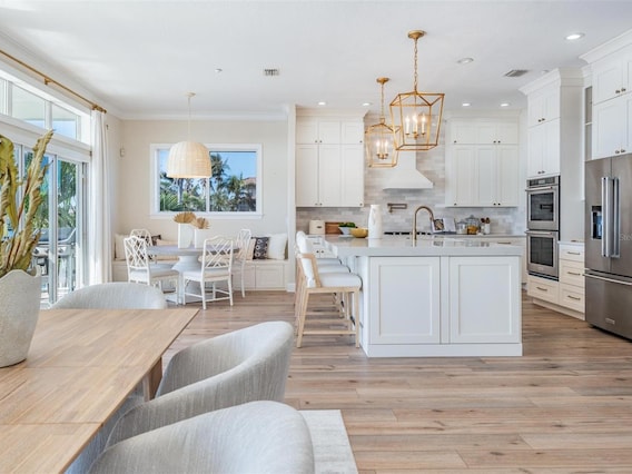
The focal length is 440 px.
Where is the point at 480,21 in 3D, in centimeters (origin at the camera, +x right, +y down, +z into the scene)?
(143, -188, 387)

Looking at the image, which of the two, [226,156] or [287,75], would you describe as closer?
[287,75]

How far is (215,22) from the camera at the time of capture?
380cm

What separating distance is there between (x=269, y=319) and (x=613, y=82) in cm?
421

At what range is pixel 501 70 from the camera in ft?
17.1

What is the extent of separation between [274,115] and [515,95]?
363cm

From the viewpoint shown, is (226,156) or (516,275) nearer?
(516,275)

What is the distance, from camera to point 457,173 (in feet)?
23.4

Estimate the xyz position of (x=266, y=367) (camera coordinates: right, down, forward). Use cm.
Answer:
(-12, 32, 107)

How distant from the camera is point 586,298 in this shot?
4.49 m

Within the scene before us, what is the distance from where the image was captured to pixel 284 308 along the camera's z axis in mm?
5439

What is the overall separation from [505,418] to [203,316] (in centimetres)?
345

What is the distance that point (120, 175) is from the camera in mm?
7125

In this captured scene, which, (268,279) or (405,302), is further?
(268,279)

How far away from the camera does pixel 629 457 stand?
6.70 ft

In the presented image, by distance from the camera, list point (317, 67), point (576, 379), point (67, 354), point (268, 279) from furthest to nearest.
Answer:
point (268, 279) > point (317, 67) > point (576, 379) > point (67, 354)

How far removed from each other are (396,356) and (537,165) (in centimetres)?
360

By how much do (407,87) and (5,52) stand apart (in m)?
4.51

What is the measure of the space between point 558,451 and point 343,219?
547 cm

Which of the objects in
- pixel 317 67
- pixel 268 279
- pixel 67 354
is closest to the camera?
pixel 67 354

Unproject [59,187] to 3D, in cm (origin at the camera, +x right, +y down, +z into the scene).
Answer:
(-321, -62, 537)

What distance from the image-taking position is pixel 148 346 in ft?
4.10

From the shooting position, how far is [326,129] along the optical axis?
275 inches
